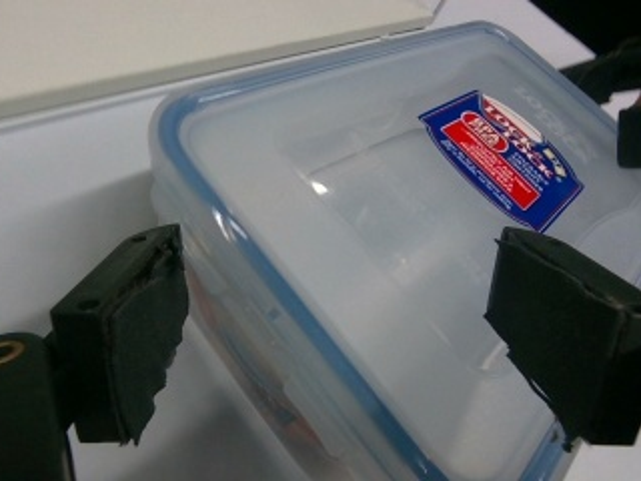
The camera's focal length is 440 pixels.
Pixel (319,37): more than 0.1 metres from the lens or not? yep
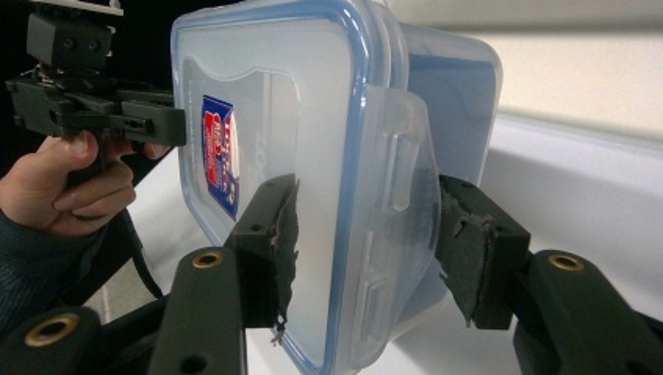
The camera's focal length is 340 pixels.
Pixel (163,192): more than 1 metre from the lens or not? nope
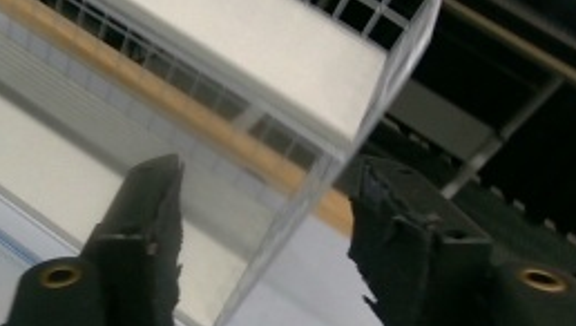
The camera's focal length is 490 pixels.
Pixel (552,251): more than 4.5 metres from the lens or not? nope
